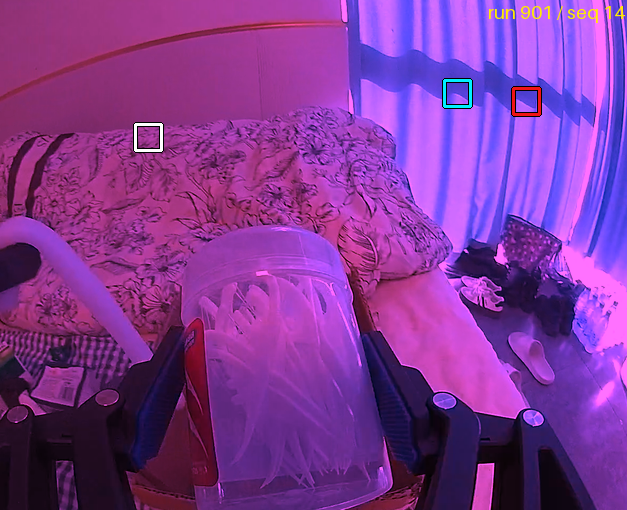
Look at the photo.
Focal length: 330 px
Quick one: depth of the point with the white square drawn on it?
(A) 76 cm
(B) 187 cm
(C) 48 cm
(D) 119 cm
A
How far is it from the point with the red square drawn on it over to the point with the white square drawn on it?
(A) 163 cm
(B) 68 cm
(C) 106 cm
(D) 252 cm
A
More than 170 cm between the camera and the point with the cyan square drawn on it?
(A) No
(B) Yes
A
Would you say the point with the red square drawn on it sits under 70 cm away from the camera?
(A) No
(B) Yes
A
